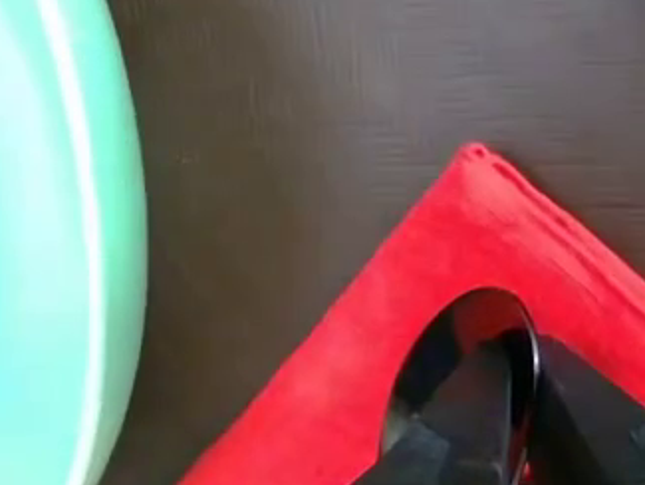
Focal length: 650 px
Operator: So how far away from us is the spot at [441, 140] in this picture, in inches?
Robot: approximately 4.8 in
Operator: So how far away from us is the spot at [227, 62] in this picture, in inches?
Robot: approximately 5.5 in
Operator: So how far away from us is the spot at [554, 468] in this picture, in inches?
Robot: approximately 2.9 in
